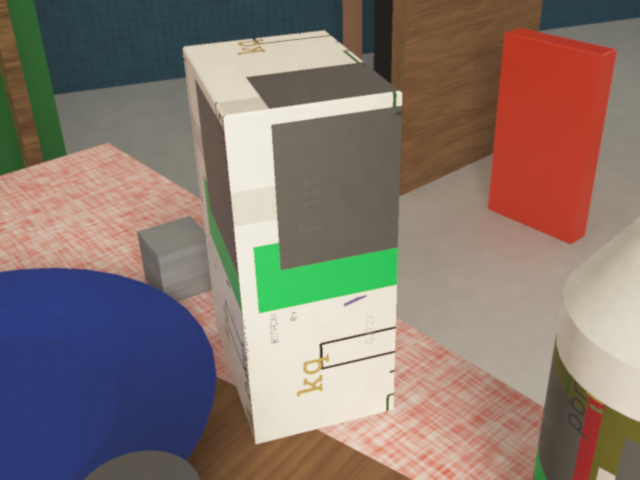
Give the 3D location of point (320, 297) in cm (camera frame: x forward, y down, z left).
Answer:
(31.4, 2.4, 0.0)

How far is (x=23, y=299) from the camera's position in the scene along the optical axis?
429 mm

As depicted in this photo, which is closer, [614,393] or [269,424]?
[614,393]

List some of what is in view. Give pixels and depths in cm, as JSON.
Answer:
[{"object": "cube", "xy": [176, 258], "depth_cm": 43.0}]

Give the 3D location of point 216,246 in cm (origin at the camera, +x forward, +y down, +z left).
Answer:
(35.0, 0.3, 4.8)

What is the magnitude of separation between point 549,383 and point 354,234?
0.316 feet

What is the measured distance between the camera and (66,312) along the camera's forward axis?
42.0 centimetres

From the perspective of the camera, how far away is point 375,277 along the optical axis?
1.042ft

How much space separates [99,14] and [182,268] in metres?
3.154

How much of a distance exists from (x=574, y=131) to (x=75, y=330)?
6.021ft

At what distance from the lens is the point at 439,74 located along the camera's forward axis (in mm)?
2352

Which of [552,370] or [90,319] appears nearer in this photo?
[552,370]

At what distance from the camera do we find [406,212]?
236.0cm

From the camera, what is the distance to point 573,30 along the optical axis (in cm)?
404.7

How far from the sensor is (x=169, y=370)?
1.218 ft

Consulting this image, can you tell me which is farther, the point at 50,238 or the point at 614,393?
the point at 50,238

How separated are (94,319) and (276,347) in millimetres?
141

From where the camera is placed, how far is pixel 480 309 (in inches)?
75.26
